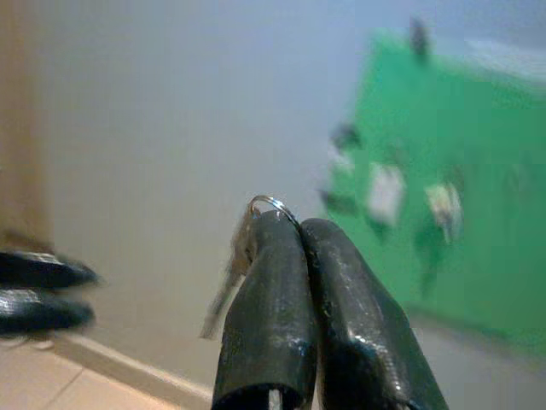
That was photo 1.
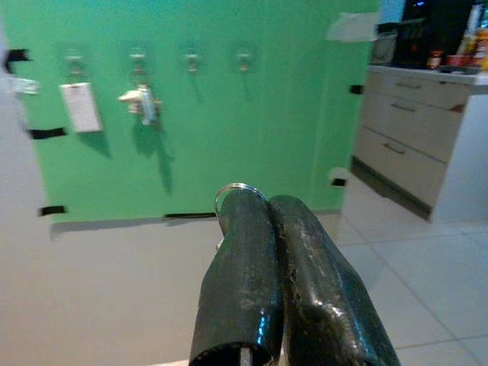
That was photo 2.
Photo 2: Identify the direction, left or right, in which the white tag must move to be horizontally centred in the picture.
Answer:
right
